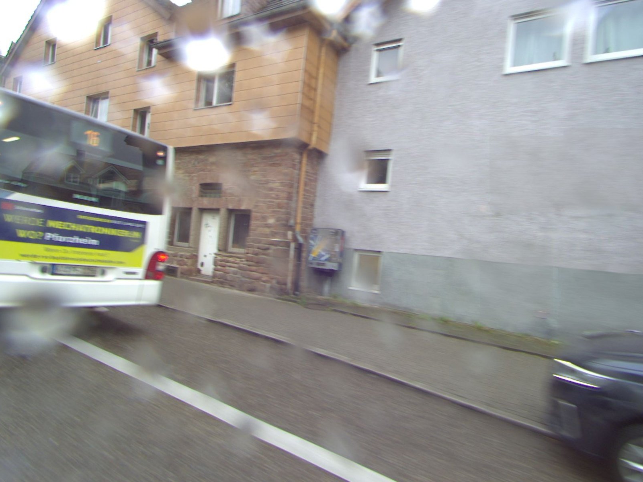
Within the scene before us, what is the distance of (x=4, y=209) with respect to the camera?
14.1ft

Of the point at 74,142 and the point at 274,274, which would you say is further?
the point at 274,274

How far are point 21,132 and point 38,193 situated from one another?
65cm

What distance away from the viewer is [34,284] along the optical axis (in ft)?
14.9

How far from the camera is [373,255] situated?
34.0 feet

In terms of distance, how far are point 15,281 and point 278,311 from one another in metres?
4.82

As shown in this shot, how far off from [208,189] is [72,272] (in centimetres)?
718

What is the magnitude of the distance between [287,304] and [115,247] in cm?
479

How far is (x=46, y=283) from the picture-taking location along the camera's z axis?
15.2 feet

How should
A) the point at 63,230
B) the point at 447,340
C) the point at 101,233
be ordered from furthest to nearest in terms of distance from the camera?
1. the point at 447,340
2. the point at 101,233
3. the point at 63,230

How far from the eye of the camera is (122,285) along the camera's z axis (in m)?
5.35

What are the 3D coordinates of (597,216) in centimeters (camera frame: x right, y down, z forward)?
(541, -46, 778)

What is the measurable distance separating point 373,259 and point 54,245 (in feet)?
23.5

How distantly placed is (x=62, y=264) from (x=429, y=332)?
6.21 meters

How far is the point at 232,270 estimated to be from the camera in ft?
35.3

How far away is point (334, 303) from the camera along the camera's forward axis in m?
9.84

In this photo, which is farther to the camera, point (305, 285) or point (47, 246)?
point (305, 285)

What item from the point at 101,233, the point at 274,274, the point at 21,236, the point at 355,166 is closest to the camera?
the point at 21,236

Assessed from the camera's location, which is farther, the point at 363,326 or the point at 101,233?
the point at 363,326

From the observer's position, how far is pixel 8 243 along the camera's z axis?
14.2ft

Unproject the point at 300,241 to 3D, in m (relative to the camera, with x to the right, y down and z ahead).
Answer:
(-0.54, 0.01, 10.27)

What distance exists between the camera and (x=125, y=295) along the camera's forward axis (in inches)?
211

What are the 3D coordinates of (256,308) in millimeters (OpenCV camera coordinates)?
(-1403, 1421, 8602)
